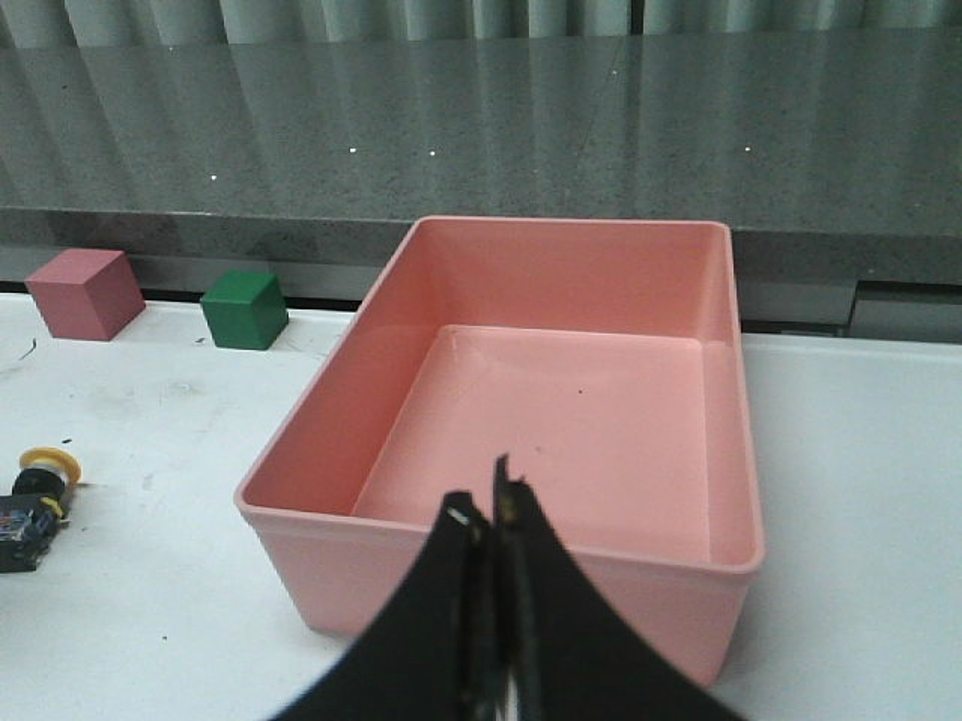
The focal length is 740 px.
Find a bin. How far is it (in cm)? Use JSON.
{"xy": [347, 406], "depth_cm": 45.9}
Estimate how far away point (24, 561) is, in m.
0.454
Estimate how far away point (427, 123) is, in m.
0.810
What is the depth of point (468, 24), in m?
1.161
